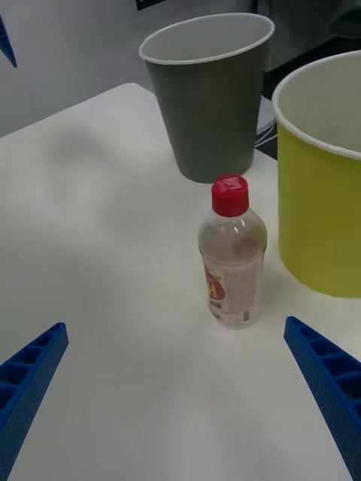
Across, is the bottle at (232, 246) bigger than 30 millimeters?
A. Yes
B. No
A. Yes
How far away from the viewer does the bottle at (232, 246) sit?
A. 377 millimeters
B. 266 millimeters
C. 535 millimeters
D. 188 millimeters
B. 266 millimeters
